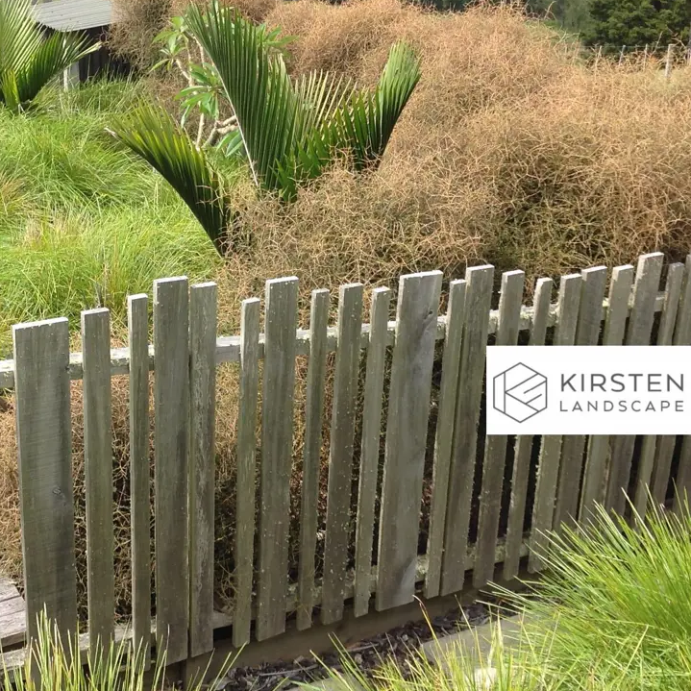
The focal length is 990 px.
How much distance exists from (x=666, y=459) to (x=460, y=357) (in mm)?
1111

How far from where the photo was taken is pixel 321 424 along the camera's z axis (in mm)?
2997

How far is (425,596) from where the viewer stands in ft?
11.6

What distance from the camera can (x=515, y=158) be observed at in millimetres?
3630

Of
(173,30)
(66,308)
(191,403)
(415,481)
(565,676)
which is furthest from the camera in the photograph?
(173,30)

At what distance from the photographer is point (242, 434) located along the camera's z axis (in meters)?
2.86

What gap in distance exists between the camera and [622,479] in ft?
12.3

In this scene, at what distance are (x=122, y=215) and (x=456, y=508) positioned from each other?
3.18 metres

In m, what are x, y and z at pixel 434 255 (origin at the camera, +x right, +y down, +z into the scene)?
(0.31, -0.31, 3.44)

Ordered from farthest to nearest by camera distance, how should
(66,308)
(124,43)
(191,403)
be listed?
(124,43)
(66,308)
(191,403)

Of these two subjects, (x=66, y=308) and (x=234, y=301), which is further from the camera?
(x=66, y=308)

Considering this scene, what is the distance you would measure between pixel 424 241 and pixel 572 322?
56 cm

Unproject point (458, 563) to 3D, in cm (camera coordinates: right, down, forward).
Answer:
(39, 76, 349)

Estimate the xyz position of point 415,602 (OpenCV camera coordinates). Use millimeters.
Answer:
(250, 921, 3591)

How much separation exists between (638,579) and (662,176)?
5.11 ft

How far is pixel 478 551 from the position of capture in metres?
3.54

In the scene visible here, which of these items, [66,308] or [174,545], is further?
[66,308]

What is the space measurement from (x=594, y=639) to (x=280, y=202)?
2056mm

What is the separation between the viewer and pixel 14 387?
250 cm

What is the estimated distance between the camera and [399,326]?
3.02m

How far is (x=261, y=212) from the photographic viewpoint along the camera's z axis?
378cm

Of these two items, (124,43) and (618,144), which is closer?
(618,144)

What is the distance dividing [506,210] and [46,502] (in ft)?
6.43
